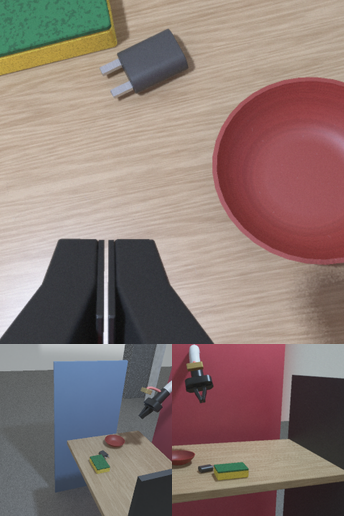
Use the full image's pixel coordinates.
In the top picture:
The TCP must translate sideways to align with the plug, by 30 millimetres right.
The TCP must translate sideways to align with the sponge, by 53 millimetres left.
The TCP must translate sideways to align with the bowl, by 143 millimetres right.
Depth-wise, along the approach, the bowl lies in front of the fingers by 213 millimetres.
